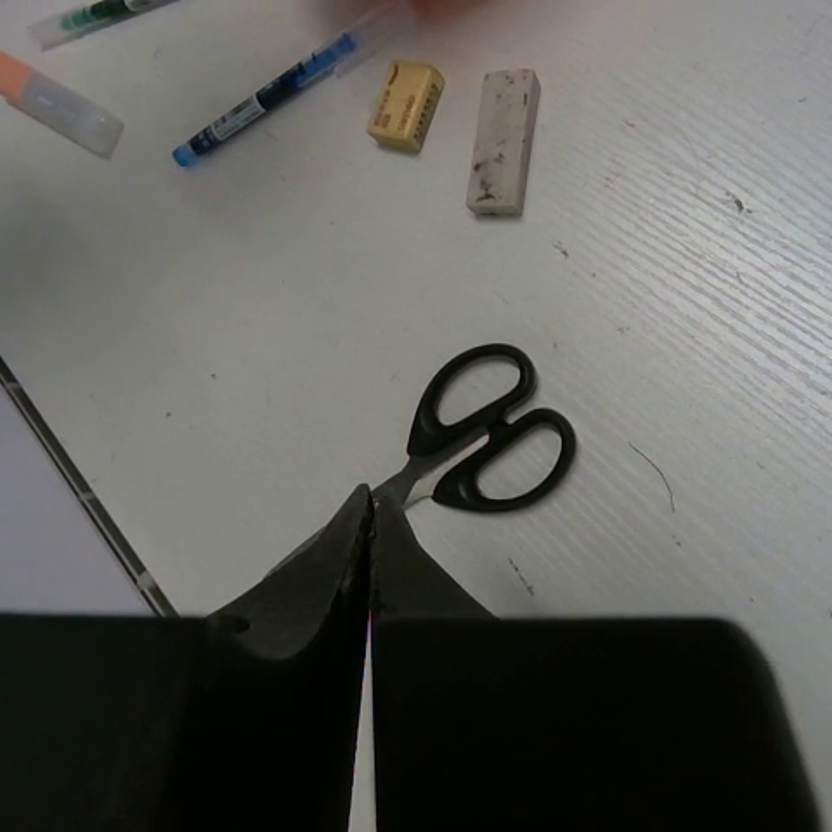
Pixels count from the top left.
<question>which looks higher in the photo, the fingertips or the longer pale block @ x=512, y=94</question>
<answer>the longer pale block @ x=512, y=94</answer>
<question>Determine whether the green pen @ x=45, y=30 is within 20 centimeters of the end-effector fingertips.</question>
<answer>no</answer>
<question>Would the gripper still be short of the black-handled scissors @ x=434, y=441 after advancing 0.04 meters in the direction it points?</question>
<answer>yes</answer>
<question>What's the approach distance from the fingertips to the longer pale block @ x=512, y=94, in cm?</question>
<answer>18.5 centimeters</answer>
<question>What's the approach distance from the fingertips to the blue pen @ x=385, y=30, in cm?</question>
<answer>24.7 centimeters</answer>
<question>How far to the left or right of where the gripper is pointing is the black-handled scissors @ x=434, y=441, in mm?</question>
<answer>right by 18 millimeters</answer>
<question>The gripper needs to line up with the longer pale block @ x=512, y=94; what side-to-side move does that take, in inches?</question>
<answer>right by 1.9 inches</answer>
